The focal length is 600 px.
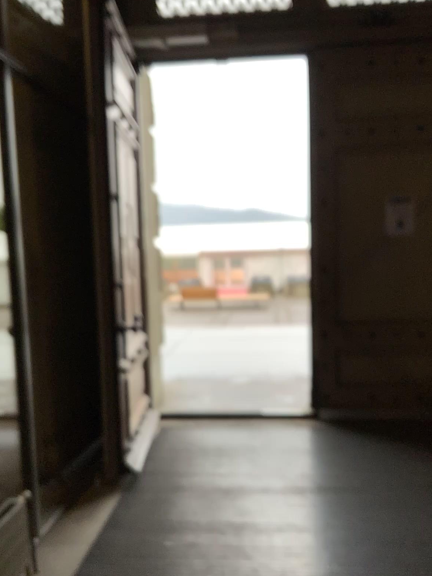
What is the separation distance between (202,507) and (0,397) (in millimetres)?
1401

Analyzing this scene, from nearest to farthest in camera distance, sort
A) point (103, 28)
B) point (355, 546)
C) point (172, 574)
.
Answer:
point (172, 574) → point (355, 546) → point (103, 28)

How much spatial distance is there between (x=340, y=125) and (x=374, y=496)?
112 inches

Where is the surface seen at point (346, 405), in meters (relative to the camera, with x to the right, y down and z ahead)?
(1.05, 0.94, 4.81)

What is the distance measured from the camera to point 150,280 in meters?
4.87

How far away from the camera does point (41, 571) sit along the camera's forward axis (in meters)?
2.63

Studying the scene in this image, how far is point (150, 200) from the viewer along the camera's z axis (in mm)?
4837

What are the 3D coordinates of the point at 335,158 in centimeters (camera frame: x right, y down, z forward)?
(94, -101, 476)

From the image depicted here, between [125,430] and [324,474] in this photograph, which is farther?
[125,430]

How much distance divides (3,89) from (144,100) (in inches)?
83.4

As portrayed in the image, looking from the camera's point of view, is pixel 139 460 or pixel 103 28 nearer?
pixel 103 28

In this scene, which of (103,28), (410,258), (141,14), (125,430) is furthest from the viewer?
(410,258)

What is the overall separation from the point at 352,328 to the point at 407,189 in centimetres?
116

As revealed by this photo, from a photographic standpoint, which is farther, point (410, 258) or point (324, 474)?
point (410, 258)

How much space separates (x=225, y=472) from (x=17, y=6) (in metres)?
3.19

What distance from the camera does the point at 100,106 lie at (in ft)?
11.3

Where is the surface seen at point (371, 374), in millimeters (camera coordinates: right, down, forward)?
(1239, 693, 4781)

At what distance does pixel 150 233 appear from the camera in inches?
190

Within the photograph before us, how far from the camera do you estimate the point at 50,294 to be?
12.9 ft

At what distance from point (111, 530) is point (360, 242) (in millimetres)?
2881

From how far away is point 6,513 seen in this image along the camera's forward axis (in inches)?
93.3

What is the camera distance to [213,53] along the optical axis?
4.63 m

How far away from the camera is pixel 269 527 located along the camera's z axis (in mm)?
3013
